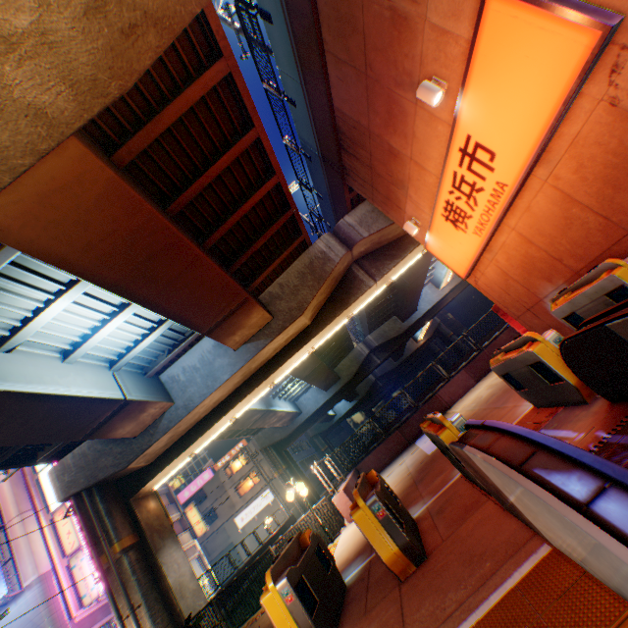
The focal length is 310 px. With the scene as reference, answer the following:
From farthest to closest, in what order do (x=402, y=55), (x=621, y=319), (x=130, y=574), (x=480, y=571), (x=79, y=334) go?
(x=130, y=574) > (x=79, y=334) > (x=402, y=55) > (x=480, y=571) > (x=621, y=319)

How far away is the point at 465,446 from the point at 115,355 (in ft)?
38.7

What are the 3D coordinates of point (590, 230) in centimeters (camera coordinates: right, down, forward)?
(476, -144, 541)

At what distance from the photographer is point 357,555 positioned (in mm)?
6863

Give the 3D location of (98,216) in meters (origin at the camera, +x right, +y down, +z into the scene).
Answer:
(-4.03, -1.83, 5.88)

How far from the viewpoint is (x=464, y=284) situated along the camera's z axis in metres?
35.5

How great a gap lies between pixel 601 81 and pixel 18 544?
35.4m

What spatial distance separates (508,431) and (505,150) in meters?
5.01

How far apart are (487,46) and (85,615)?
34396 mm

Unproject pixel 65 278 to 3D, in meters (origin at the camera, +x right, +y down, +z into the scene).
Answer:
(-6.36, -0.92, 8.02)

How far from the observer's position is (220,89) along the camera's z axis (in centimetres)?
734

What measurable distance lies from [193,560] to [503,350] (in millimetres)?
40355

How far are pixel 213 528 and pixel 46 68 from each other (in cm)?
5209

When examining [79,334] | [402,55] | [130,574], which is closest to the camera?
[402,55]

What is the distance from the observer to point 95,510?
41.8ft

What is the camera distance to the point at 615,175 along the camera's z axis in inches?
178

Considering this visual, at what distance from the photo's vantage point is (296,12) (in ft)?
25.0

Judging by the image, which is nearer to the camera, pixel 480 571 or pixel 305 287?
pixel 480 571

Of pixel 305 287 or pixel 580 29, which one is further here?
pixel 305 287

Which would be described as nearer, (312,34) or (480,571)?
(480,571)

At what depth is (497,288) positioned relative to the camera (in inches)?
348

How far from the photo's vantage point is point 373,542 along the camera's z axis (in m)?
4.44

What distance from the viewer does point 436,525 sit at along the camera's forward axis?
505 centimetres
